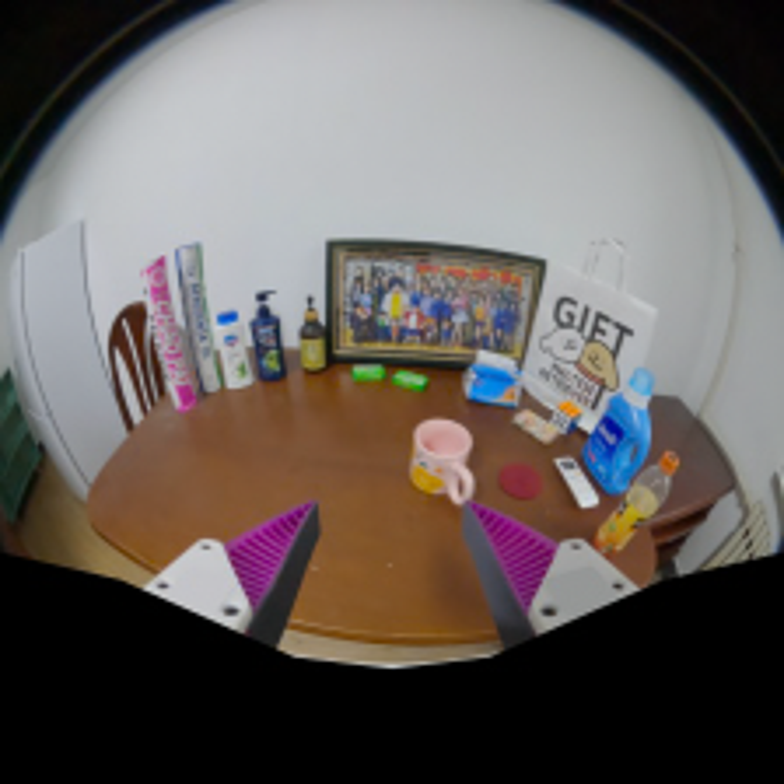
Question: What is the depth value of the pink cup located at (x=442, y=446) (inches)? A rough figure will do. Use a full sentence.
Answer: The distance between the lens and the pink cup located at (x=442, y=446) is 22 in.

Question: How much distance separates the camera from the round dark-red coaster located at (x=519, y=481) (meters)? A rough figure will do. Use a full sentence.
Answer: Looking through the camera, the round dark-red coaster located at (x=519, y=481) is about 0.53 m away.

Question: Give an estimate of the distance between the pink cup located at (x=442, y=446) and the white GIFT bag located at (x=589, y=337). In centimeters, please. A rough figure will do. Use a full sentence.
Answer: In the real scene, the pink cup located at (x=442, y=446) and the white GIFT bag located at (x=589, y=337) are separated by 42 cm, point to point.

